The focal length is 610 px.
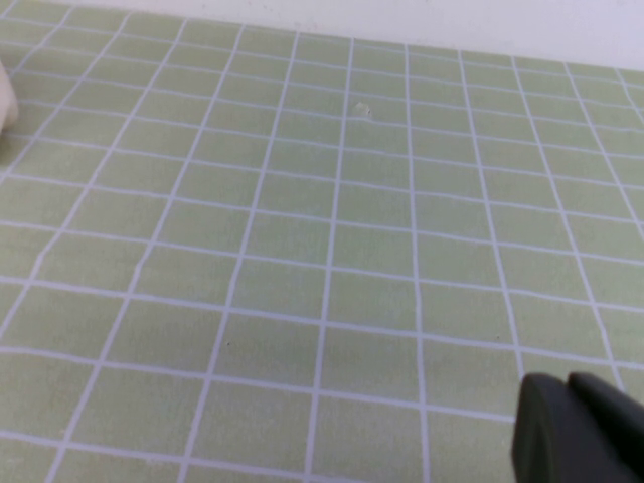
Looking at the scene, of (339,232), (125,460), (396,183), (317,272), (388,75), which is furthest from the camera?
(388,75)

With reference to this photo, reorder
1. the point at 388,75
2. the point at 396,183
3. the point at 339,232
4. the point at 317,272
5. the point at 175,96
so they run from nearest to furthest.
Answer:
the point at 317,272 < the point at 339,232 < the point at 396,183 < the point at 175,96 < the point at 388,75

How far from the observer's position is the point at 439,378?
0.318m

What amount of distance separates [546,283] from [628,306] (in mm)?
50

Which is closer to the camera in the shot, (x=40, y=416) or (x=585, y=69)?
(x=40, y=416)

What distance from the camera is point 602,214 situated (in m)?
0.439

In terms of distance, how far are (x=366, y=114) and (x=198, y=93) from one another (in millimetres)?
135

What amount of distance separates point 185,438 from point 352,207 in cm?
19.4

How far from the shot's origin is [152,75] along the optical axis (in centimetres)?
49.6

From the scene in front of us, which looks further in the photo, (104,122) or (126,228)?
(104,122)

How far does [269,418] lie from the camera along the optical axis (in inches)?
11.38

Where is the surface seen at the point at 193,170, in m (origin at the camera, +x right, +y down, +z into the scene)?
(-0.086, -0.057, 0.416)

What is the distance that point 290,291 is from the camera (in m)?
0.348

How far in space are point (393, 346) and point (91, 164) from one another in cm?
23.3

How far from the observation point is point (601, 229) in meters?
0.426

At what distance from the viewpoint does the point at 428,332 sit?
0.339 meters

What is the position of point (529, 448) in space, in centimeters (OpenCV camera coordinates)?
(3.7, 3.4, 10.9)

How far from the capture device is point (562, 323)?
358 mm

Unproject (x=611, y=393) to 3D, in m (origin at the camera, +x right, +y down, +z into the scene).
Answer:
(0.050, 0.024, 0.105)

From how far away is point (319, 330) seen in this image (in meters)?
0.330

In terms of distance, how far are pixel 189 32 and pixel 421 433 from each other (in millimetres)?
423

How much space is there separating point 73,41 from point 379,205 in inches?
12.04

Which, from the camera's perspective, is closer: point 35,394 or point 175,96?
point 35,394
